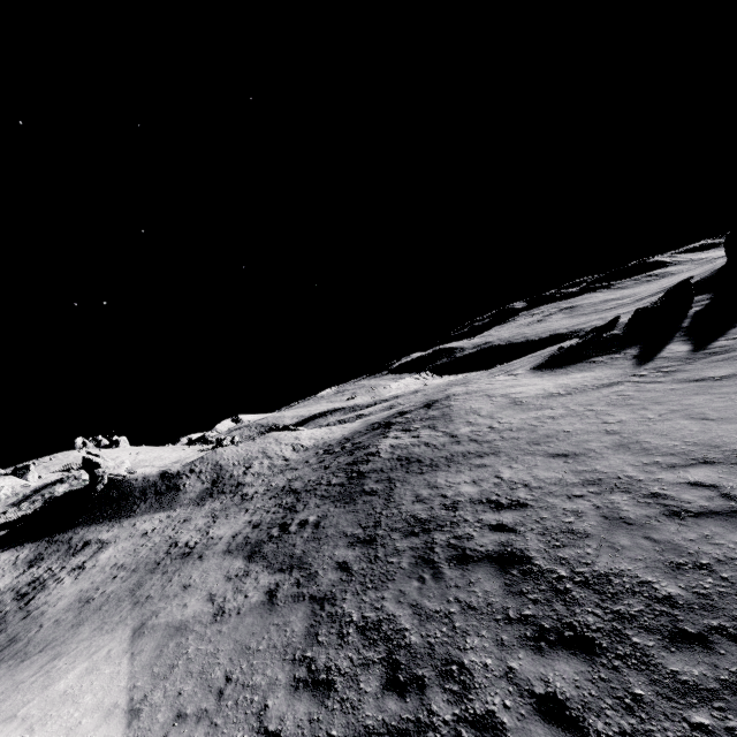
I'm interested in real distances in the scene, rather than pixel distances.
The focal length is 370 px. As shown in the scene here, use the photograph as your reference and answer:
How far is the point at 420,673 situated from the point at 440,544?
10.7ft

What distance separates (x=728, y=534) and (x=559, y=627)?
133 inches

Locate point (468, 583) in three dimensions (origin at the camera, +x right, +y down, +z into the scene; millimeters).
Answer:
(1961, 4228, 7254)

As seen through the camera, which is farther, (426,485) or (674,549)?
(426,485)

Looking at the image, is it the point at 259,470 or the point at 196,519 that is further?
the point at 259,470

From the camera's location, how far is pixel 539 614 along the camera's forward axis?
19.6 ft

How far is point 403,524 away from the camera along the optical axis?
10.4m

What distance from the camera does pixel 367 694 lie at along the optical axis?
5.75m

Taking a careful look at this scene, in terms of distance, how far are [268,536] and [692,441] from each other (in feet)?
44.2

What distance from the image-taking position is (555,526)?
7.96 metres

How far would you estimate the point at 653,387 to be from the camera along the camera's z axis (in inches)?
597

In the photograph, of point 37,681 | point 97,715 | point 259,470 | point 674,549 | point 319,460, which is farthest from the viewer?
point 259,470

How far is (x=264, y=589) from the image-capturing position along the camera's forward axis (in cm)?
988

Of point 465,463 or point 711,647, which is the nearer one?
point 711,647

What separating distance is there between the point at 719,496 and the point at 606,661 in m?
4.48

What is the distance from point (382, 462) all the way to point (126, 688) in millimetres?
10691

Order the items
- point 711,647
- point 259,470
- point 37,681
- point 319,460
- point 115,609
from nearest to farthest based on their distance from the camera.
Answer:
point 711,647
point 37,681
point 115,609
point 319,460
point 259,470

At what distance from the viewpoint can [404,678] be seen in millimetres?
5785

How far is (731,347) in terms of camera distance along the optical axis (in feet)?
57.0

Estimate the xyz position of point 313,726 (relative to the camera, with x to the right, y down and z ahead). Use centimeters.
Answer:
(-83, 541, 557)

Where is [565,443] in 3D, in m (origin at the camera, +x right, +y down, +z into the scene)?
(6.46, 2.47, 12.06)

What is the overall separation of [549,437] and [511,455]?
1.67 meters

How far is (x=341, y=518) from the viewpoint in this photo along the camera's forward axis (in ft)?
40.7
